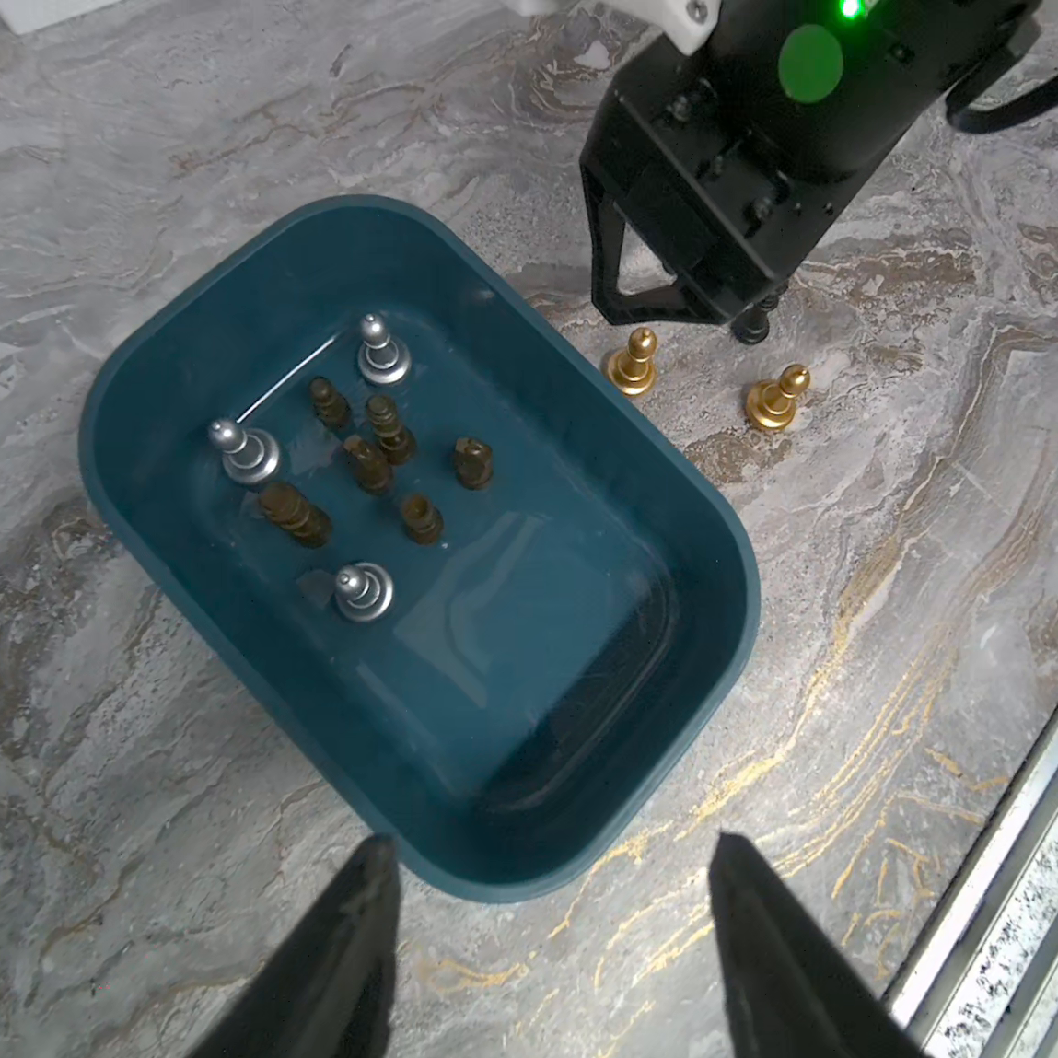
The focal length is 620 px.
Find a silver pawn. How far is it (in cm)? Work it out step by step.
Position in the image: (251, 450)
Opposite edges: (212, 444), (279, 465)
Size in pixels = √((279 - 212)² + (465 - 444)²) = 70 px
Physical size ≈ 2.9 cm
Distance = focal length × physical size / size in pixels = 620 × 2.9 / 70 = 25.7 cm
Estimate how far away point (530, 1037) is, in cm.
24.2
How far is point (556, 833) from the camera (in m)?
0.230
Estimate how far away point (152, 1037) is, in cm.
23.1
